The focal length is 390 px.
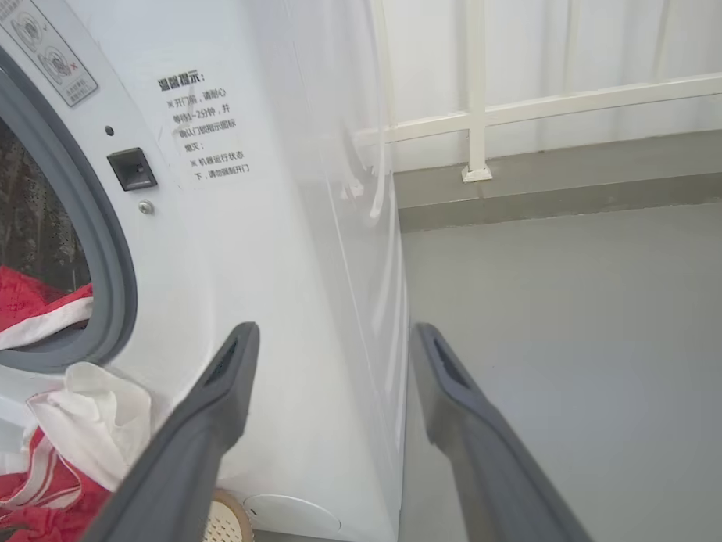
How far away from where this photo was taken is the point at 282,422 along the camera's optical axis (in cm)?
26.9

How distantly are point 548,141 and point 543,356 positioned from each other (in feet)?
2.097

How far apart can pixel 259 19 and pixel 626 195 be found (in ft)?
3.176

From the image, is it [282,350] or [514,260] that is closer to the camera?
[282,350]

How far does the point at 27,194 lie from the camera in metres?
0.481

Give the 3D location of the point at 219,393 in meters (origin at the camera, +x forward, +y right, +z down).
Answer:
(0.073, -0.028, 0.025)

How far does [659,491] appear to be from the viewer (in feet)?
1.399

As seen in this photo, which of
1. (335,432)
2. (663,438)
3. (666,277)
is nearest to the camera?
(335,432)

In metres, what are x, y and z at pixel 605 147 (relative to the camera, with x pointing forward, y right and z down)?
(1.009, 0.613, -0.310)

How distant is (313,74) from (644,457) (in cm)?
54.1

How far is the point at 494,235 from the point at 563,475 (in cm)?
56.0

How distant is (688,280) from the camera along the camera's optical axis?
69.5cm

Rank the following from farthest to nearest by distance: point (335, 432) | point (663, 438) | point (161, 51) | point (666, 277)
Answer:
point (666, 277) > point (663, 438) > point (335, 432) > point (161, 51)

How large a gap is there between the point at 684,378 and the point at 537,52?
2.233 feet

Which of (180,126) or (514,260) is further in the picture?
(514,260)

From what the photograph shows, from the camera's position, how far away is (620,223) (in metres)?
0.872

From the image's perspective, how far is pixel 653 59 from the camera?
2.717 feet

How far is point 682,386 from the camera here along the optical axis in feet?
1.730

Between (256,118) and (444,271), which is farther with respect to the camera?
(444,271)

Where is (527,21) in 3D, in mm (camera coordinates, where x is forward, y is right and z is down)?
(807, 343, -513)

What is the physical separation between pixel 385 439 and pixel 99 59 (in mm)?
316

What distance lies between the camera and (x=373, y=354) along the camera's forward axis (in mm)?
293

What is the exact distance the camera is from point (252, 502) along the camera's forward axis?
35.6 centimetres
